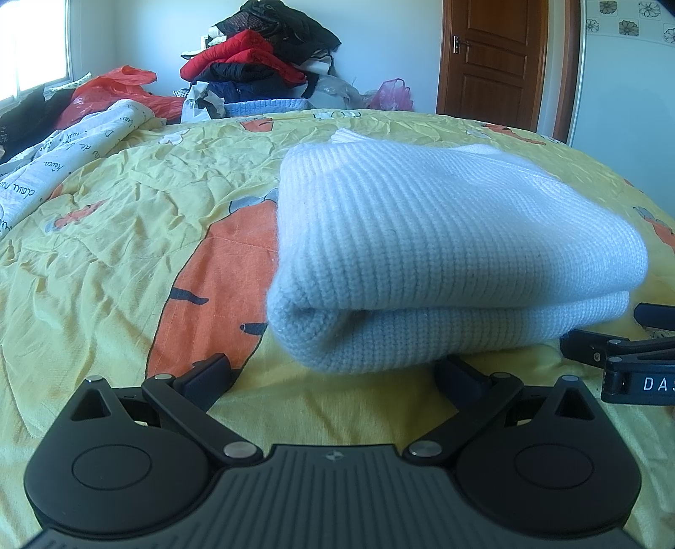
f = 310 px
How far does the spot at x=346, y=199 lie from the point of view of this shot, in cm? 12.3 centimetres.
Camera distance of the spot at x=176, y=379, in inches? 3.8 inches.
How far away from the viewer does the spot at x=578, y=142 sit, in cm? 100.8 centimetres.
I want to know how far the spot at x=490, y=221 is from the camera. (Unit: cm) 11.6 centimetres.
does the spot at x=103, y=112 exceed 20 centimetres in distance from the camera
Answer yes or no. Yes.
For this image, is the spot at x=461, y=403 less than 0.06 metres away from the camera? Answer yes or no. No.
